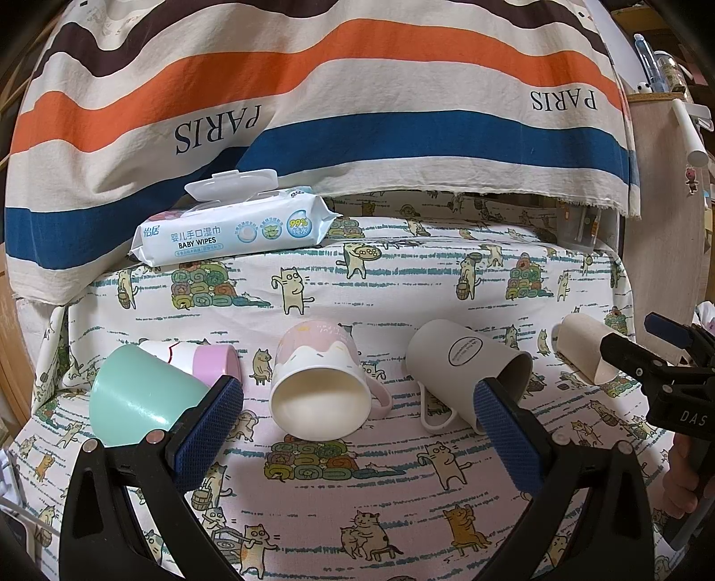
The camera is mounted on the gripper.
Work out which of the surface at 471,199 and the surface at 402,144 is closer to the camera.
=> the surface at 402,144
am i right that the surface at 365,168 is further from camera than the surface at 194,174
(Y/N)
=> Y
Report the depth value at the surface at 171,337. In cm, please.
=> 26.1 centimetres
What is the Euclidean distance between the surface at 194,174 and the surface at 402,144 (cm)?
=> 25.7 centimetres
Who's farther from the camera here, the surface at 408,129 or the surface at 138,291?
=> the surface at 408,129
Give an estimate of the distance between the surface at 471,199 and the surface at 171,337. In cm, please.
=> 50.7 centimetres
